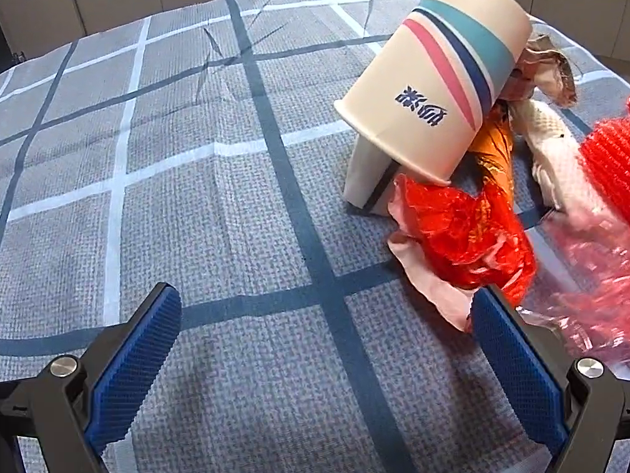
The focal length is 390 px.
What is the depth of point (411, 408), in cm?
12.3
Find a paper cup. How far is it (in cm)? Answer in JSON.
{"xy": [419, 104], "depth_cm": 14.5}
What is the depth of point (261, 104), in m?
0.257
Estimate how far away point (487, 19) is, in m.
0.136
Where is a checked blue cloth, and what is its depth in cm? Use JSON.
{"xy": [318, 430], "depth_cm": 11.9}
